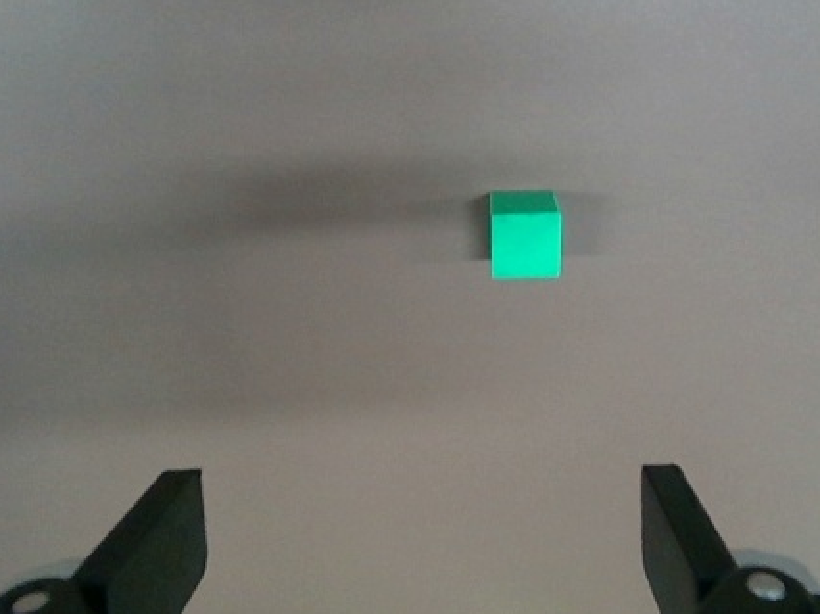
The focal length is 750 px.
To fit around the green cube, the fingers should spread 1.4 inches.
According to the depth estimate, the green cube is 14.6 inches from the camera.
